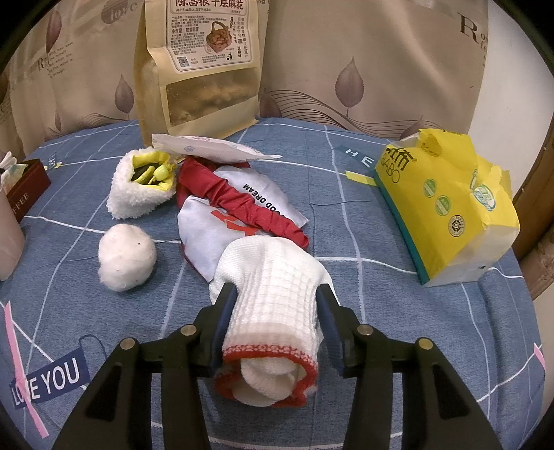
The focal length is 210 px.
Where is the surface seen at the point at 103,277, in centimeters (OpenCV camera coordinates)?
(-10.6, 2.6, 9.7)

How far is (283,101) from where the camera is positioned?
1.032 ft

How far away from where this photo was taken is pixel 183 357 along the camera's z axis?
2.29 inches

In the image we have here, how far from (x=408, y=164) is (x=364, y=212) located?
2.56 inches

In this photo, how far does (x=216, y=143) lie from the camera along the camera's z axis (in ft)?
0.476

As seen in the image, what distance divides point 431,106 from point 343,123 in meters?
0.179

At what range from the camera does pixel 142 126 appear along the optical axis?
20.4 cm

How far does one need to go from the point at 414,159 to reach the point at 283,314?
178 mm

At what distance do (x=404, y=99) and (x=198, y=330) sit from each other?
42.1 cm

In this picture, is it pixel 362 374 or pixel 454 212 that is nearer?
pixel 362 374

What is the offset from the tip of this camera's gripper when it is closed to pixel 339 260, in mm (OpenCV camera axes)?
(45, -18, 21)

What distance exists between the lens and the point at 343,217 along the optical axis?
0.182 m

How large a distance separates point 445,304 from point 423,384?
0.422 ft

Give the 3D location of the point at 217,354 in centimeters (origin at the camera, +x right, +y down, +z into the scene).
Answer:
(-2.1, 4.4, 6.7)

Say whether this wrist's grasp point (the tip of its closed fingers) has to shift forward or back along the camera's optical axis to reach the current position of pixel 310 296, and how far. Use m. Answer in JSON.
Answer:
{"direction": "back", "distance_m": 0.033}

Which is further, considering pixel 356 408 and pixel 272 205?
pixel 272 205

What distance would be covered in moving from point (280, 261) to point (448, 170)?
0.508 ft

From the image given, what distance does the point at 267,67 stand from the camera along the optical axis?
0.878 ft

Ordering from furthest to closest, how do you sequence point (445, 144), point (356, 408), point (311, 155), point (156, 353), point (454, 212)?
point (311, 155), point (445, 144), point (454, 212), point (156, 353), point (356, 408)

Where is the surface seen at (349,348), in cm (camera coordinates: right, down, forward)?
(2.7, 4.1, 6.6)

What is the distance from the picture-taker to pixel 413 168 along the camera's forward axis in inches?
6.18

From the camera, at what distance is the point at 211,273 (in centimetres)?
12.2

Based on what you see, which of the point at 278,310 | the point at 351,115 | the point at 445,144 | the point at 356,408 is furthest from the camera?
the point at 351,115

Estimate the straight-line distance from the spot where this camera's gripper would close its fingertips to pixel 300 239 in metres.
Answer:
0.038

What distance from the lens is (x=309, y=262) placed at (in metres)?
0.111

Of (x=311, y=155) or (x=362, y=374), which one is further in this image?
(x=311, y=155)

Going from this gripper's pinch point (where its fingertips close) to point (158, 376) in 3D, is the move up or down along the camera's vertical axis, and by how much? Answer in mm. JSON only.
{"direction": "down", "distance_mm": 42}
